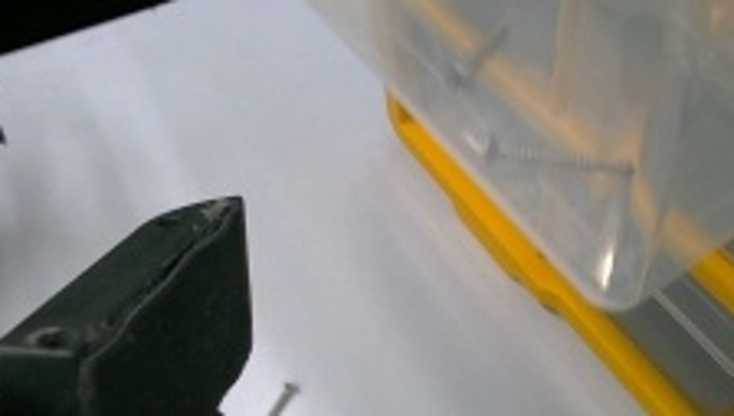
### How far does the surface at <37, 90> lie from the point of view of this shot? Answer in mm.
About 511 mm

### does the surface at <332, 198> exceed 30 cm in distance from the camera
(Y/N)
Y

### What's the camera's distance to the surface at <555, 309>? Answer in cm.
About 35.0 cm

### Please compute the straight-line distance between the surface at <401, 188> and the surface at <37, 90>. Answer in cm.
About 26.6 cm

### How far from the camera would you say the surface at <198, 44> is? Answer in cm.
About 52.5 cm

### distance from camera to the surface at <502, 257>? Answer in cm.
About 36.2 cm

